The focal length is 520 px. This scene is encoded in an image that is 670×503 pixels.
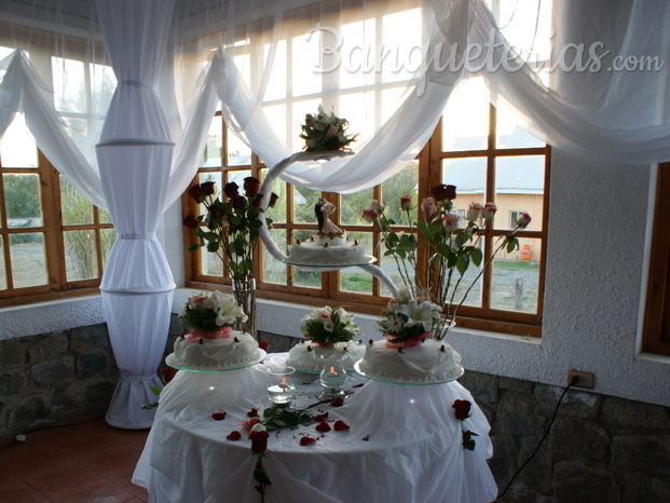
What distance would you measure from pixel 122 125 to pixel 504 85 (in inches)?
82.9

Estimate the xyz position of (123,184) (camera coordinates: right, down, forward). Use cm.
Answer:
(-122, -39, 300)

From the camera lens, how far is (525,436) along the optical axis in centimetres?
228

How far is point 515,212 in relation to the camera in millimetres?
2402

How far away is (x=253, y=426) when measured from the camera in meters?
1.56

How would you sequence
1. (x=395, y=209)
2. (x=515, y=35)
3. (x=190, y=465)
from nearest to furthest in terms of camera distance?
(x=190, y=465) → (x=515, y=35) → (x=395, y=209)

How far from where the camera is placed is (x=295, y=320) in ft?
9.85

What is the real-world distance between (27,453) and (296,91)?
2509mm

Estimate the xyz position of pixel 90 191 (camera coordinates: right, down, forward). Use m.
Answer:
(-1.49, -0.36, 3.15)

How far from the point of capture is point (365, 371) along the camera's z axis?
5.58 ft

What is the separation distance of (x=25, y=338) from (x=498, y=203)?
282 centimetres

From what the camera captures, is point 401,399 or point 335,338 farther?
point 335,338

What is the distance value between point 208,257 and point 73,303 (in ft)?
2.97

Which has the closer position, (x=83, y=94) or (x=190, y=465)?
(x=190, y=465)

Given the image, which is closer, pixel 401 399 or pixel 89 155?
pixel 401 399

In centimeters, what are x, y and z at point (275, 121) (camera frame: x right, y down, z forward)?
(-32, -69, 277)

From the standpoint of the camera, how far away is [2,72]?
2.89m

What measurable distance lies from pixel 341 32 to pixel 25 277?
2.43 metres

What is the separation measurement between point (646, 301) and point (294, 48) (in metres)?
2.03

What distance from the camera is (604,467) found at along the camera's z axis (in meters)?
2.11

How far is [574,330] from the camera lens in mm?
2150

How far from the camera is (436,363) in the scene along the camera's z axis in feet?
5.44

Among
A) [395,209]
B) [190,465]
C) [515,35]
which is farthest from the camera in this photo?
[395,209]
